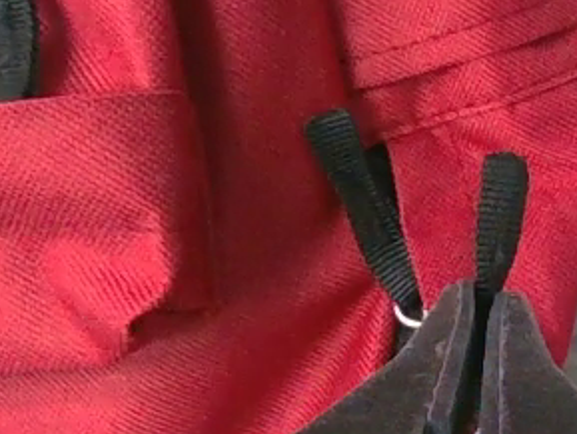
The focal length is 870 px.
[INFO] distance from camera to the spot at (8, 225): 17.5 cm
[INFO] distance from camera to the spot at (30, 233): 17.5 cm
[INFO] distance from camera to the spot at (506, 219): 16.3 cm
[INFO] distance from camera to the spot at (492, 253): 16.2 cm
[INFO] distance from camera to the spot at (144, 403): 18.5 cm
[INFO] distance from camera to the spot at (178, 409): 18.5 cm
